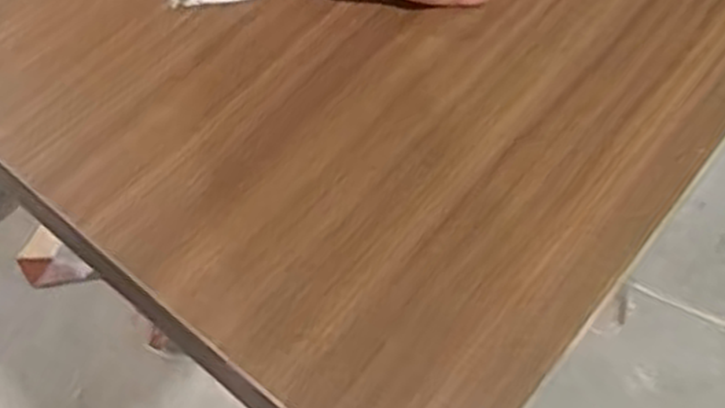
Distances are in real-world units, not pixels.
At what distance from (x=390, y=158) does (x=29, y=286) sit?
0.995m

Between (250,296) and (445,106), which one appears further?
(445,106)

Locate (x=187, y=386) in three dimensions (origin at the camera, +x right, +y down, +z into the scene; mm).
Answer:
(-236, 245, 1172)

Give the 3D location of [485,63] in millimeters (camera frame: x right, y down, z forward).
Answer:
(54, -63, 400)

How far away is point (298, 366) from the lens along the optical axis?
1.063 feet

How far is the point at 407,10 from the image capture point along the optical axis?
0.410 m

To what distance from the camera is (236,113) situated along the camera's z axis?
14.94 inches

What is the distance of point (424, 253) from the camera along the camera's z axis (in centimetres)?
35.3

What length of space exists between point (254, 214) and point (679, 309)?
105.8 centimetres

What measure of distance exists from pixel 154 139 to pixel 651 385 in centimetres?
101.1

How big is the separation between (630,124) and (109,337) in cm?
96.2

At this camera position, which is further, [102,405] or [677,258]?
[677,258]

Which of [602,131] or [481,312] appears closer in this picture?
[481,312]

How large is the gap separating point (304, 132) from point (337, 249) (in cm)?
5.7

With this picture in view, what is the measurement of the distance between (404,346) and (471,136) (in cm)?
9.9

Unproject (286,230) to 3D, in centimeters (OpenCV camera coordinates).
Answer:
(-3.1, 1.0, 35.4)

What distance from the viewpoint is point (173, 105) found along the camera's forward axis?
0.379m

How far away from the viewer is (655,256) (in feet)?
4.381

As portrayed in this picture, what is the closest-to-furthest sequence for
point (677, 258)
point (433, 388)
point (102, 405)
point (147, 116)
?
point (433, 388)
point (147, 116)
point (102, 405)
point (677, 258)

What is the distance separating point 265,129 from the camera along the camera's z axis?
0.376 meters

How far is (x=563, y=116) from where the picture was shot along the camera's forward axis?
0.390 m

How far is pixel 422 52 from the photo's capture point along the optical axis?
39.9 cm

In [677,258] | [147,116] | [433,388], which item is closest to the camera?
[433,388]
